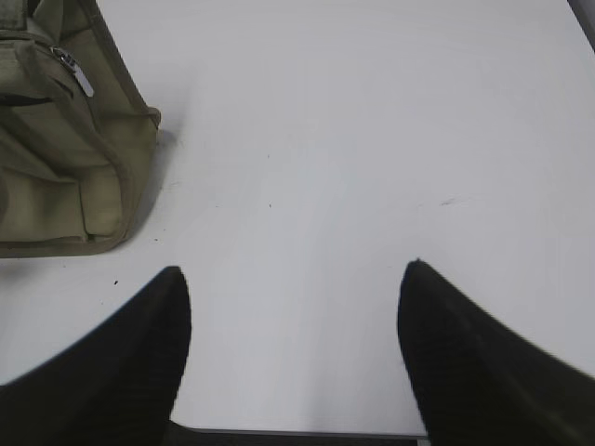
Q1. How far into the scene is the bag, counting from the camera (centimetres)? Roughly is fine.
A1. Approximately 33 centimeters

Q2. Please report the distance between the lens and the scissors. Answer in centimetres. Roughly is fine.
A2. Not in the image

